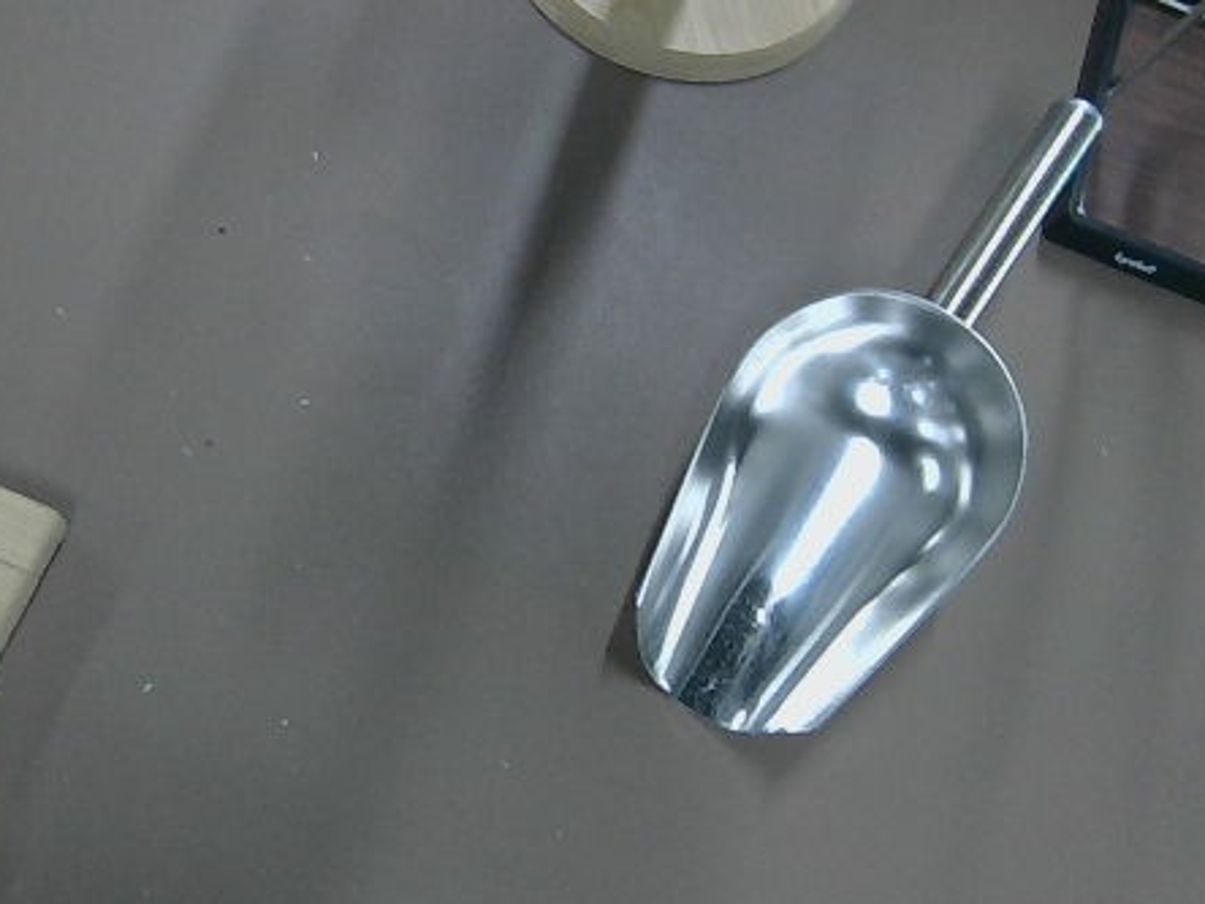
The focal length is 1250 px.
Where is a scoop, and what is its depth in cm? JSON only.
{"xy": [858, 460], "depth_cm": 41.1}
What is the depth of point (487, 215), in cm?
44.6
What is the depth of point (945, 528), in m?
0.408
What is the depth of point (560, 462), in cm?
42.3
